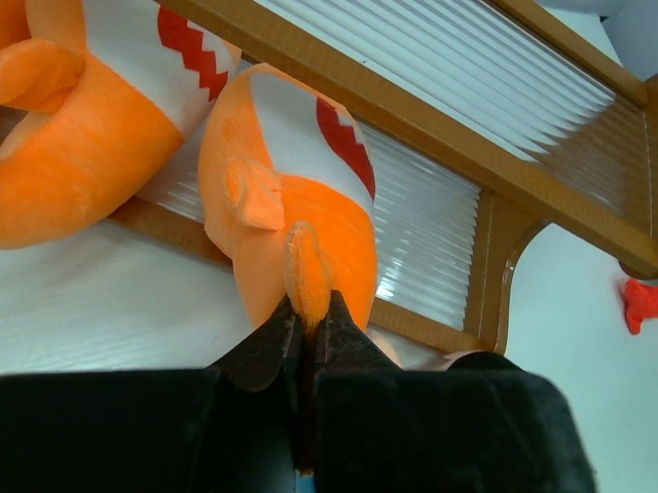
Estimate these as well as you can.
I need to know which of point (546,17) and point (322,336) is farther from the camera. point (546,17)
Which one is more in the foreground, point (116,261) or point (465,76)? point (465,76)
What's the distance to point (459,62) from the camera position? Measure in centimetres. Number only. 21.9
